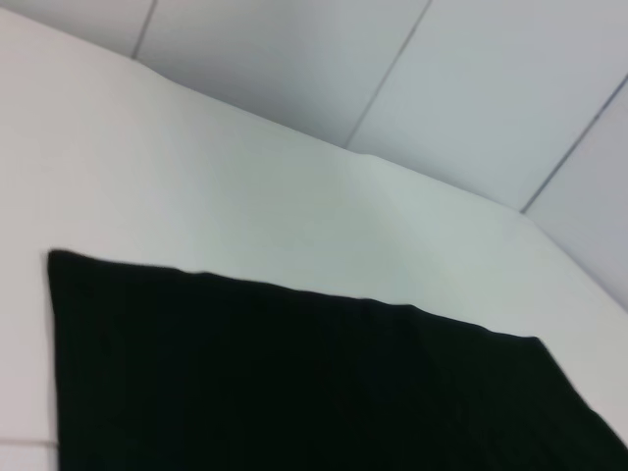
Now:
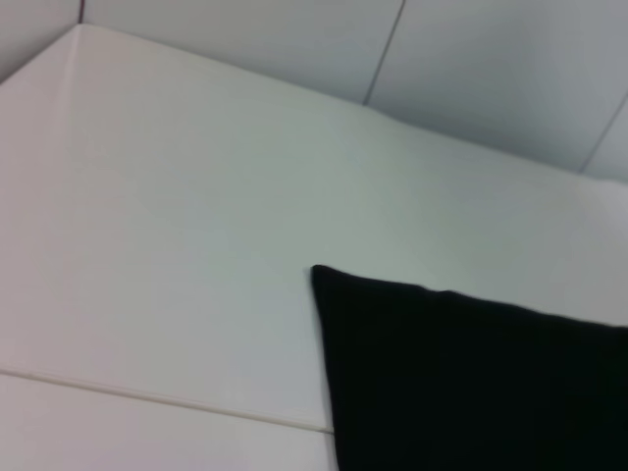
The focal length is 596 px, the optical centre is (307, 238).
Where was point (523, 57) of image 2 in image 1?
[295, 30]
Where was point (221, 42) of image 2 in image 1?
out of view
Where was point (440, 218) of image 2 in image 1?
[205, 192]
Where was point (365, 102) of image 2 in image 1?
[134, 56]
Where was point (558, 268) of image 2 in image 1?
[314, 243]
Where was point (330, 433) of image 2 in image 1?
[53, 447]
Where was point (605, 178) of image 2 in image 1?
[365, 152]
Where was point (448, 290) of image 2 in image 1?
[205, 272]
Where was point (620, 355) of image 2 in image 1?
[357, 327]
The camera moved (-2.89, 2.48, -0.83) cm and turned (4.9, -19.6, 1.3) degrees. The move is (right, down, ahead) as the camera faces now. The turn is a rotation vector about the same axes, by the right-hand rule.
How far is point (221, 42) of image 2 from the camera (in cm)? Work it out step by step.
In image 1: out of view, so can't triangulate
Depth ~ 71.7 cm
